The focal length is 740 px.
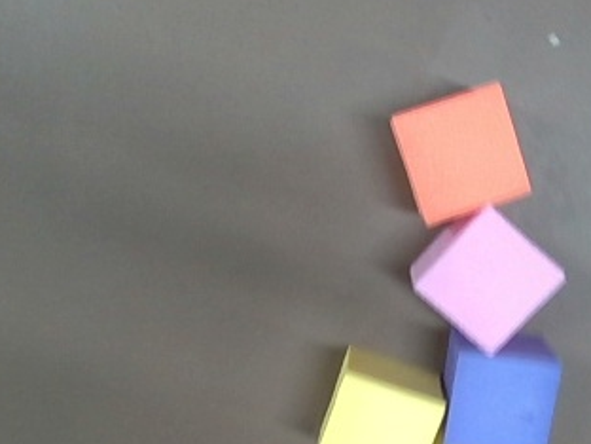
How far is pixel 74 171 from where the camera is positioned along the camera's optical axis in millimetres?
479

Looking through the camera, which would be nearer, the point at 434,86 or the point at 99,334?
the point at 434,86

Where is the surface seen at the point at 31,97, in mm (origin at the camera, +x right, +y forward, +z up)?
(-161, 478, 75)

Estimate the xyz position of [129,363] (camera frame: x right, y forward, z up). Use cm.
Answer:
(-10.7, 48.8, -9.3)

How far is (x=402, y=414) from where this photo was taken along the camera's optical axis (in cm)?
40.7

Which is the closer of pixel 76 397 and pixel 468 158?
pixel 468 158

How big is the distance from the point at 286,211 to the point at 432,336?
12.2 centimetres

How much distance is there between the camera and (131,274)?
1.578ft

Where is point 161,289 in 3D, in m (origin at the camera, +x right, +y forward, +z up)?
(-0.084, 0.479, -0.044)

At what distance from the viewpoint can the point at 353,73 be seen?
44.9cm

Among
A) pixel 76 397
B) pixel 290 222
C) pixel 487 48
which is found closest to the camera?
pixel 487 48

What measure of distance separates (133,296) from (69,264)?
1.79 inches

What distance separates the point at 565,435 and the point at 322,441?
0.165 m

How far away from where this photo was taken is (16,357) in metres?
0.498

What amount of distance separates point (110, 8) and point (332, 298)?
220 mm

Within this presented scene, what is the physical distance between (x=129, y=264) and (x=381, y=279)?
161 mm

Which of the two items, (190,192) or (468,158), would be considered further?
(190,192)

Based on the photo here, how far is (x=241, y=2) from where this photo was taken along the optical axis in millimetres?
454

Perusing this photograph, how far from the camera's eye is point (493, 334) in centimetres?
39.8

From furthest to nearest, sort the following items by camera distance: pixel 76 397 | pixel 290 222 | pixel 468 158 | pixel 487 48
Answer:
pixel 76 397 → pixel 290 222 → pixel 487 48 → pixel 468 158

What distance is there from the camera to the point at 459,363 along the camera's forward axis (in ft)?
1.323

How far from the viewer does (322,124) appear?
454 mm

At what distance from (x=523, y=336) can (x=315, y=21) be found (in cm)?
23.0
